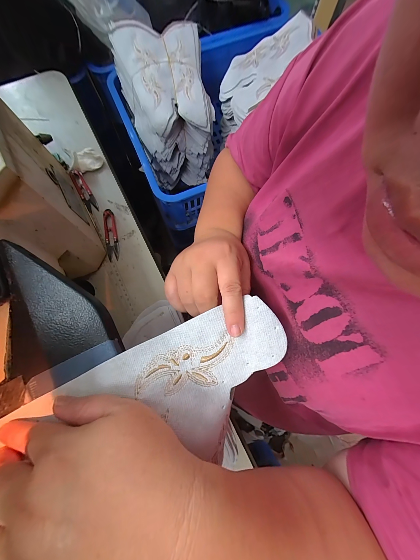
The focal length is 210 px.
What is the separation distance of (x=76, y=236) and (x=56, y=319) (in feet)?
0.583

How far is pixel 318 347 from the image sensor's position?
0.199 meters

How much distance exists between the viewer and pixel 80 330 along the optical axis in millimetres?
189

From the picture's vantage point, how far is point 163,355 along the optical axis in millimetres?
188

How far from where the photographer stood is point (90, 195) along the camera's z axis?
427 millimetres

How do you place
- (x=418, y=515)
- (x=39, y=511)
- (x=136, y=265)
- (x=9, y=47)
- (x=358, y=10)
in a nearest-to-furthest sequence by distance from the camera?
(x=39, y=511) → (x=418, y=515) → (x=358, y=10) → (x=136, y=265) → (x=9, y=47)

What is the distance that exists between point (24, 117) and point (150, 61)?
307 millimetres

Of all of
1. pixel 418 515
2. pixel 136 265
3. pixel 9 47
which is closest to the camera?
pixel 418 515

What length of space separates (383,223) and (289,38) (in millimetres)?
661

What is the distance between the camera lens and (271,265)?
0.755 feet

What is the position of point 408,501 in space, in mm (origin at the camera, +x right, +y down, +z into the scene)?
(138, 154, 148)

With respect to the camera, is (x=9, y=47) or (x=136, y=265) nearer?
(x=136, y=265)

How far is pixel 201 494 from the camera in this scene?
0.119 metres

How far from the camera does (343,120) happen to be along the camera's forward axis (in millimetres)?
181

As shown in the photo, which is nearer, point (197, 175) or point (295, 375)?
point (295, 375)

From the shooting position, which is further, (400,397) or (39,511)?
(400,397)

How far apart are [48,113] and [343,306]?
0.688m

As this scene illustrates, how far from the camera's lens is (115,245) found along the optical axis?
15.90 inches

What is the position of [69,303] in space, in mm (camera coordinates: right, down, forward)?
(-128, 21, 194)

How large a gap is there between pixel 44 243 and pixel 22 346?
0.478 feet

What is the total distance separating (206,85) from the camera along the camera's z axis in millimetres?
615

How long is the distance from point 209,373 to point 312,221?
6.83 inches

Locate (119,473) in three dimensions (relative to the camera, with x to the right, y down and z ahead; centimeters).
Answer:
(-5.0, 10.7, 11.7)
